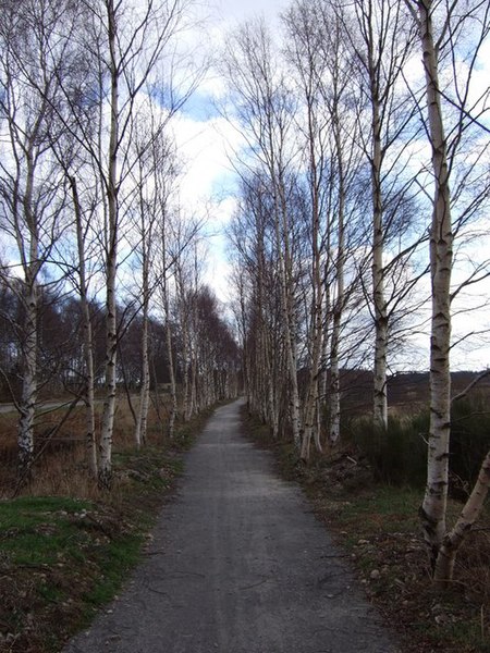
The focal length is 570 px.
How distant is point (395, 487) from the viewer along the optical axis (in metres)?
9.04

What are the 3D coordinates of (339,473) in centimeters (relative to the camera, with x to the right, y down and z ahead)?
(173, 271, 1048)

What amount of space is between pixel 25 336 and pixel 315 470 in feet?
20.9

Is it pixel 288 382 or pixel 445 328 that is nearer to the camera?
pixel 445 328

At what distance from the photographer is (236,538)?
6965 millimetres

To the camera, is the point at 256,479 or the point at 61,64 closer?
the point at 61,64

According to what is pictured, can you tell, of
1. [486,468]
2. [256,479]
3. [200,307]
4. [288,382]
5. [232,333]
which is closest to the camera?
[486,468]

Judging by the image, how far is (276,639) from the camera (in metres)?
4.03

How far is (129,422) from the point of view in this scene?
23.5 m

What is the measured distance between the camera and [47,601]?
14.0 feet

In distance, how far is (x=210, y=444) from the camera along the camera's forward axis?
66.8ft

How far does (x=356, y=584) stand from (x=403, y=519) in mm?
1931

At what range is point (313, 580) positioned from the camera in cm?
530

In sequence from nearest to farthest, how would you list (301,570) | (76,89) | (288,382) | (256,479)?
(301,570), (76,89), (256,479), (288,382)

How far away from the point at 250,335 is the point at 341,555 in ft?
103

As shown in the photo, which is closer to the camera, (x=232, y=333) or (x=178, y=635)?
(x=178, y=635)

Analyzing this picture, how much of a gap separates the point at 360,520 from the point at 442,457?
10.2 ft

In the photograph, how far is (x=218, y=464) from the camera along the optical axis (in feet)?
48.1

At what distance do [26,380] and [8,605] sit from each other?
8.51 meters

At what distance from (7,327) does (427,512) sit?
11.9 meters

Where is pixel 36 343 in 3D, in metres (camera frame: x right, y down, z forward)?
(-4.00, 0.32, 10.94)

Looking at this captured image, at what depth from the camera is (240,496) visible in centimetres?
988

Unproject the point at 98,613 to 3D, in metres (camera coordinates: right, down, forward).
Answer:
(-1.16, 2.27, 4.52)
